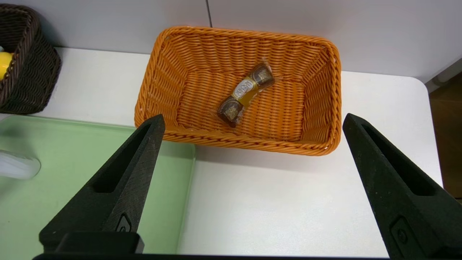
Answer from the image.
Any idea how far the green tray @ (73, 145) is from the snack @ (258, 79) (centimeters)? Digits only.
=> 35.1
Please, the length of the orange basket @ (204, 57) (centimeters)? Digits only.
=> 29.5
